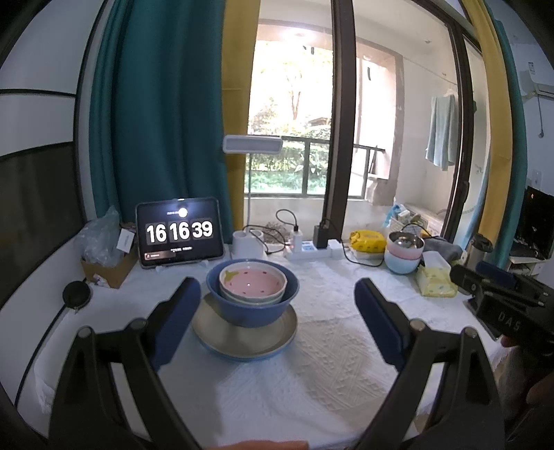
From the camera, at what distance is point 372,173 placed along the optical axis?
2.395 m

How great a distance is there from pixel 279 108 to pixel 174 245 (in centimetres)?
171.0

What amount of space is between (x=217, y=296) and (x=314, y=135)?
80.92 inches

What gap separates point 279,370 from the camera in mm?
292

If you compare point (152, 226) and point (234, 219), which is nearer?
point (152, 226)

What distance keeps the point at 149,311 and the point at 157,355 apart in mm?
404

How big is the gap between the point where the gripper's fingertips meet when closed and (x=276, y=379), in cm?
25.8

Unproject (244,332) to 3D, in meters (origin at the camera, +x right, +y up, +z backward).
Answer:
(-0.056, -0.204, -0.360)

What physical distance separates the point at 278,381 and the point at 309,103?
2.073 meters

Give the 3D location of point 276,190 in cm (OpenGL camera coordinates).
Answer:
(1.3, 36.1, -228.4)

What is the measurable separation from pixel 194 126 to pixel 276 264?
1.360 feet

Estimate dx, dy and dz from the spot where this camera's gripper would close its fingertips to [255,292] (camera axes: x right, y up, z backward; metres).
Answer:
(-0.037, -0.098, -0.263)

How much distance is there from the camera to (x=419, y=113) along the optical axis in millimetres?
1892

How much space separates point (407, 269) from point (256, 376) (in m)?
0.489

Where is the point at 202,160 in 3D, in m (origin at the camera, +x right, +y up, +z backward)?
(-0.201, 0.176, -0.545)

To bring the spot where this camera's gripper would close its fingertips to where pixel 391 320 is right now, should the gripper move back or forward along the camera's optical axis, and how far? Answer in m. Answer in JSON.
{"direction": "back", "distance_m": 0.055}

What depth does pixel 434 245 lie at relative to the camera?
0.579m

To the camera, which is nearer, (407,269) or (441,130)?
(407,269)

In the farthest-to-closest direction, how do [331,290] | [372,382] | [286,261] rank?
[286,261] → [331,290] → [372,382]

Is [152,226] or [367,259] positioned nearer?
[152,226]

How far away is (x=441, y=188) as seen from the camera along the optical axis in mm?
1995

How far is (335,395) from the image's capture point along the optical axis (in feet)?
0.789

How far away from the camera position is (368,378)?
0.865 ft

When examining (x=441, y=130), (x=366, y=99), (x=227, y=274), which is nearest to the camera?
(x=227, y=274)

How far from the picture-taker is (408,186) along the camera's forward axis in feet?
7.432

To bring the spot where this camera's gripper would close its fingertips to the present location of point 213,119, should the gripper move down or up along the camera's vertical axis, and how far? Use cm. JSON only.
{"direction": "up", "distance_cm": 30.1}

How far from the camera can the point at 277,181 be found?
2.245 metres
